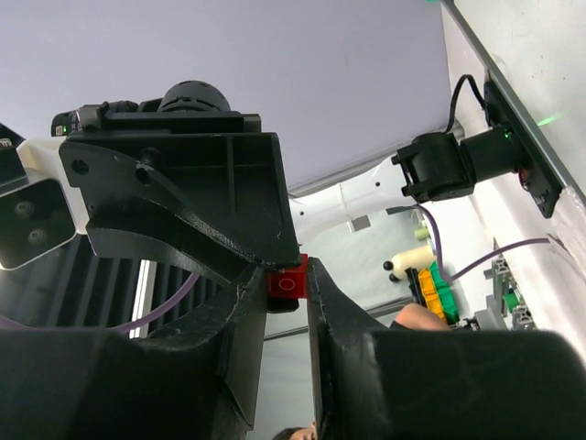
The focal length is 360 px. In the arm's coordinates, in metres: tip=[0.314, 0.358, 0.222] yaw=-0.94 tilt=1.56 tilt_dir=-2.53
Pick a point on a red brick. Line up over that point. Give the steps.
Red brick: at (289, 284)
Spot straight below the gripper: right of the picture
Offset right in the picture: about 0.000 m
Offset up in the picture: about 0.011 m
Picture right, in the arm's axes = (cos(yaw), sin(yaw)) = (cos(-0.94), sin(-0.94)) = (0.590, -0.808)
Picture up, in the arm's axes = (-sin(yaw), cos(yaw)) = (0.808, 0.590)
Move = offset right * picture right + offset up * picture up = 0.000 * (0.590, -0.808) + 0.011 * (0.808, 0.590) = (0.009, 0.006) m
New position = tip + move = (0.314, 0.358) + (0.009, 0.006) = (0.323, 0.364) m
Distance to move = sqrt(0.009^2 + 0.006^2) = 0.011 m
Already lined up (within 0.02 m)? 0.011 < 0.02, so yes
